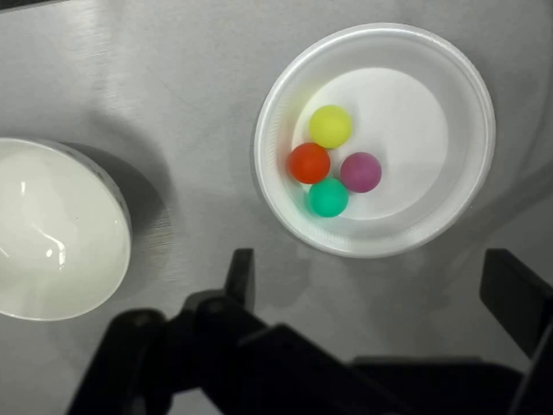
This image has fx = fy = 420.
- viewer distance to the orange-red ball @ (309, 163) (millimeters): 384
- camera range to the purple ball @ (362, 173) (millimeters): 384
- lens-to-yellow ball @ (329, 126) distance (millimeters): 382
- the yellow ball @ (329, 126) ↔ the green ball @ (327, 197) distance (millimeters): 65
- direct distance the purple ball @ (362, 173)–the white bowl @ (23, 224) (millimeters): 340
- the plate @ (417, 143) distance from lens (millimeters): 410
